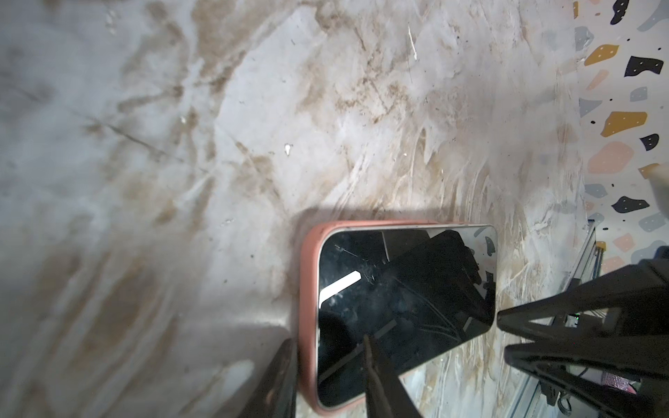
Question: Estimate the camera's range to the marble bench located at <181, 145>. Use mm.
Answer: 76 millimetres, roughly.

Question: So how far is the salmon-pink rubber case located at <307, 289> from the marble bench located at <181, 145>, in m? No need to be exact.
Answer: Approximately 0.06 metres.

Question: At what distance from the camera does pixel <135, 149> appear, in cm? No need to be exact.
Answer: About 7 centimetres from the camera.

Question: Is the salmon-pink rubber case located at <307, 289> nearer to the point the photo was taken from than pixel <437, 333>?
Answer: Yes.

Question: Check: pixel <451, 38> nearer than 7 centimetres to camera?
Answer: No.

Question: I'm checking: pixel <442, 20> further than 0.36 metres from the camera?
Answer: No.

